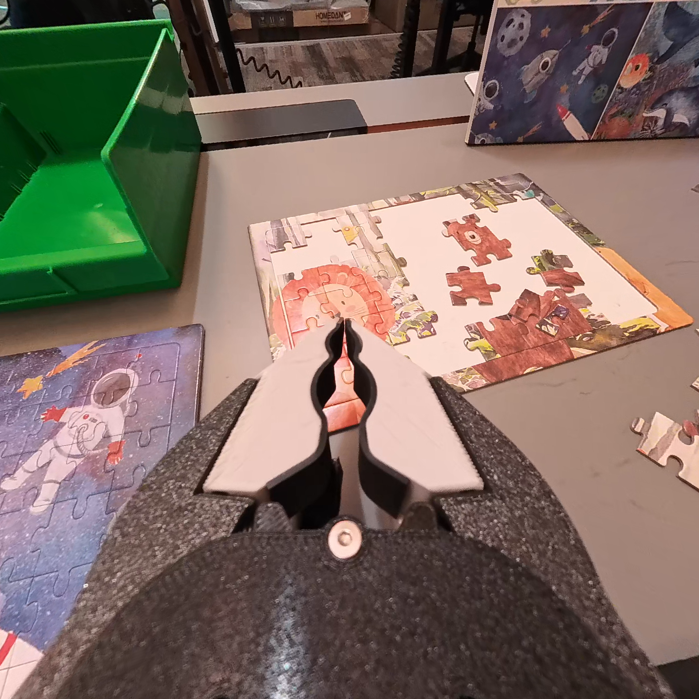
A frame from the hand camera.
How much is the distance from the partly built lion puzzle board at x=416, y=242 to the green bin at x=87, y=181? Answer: 0.37 meters
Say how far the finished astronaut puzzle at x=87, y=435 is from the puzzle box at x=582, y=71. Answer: 0.55 meters
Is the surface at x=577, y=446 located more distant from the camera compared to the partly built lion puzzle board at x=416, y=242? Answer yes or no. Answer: No
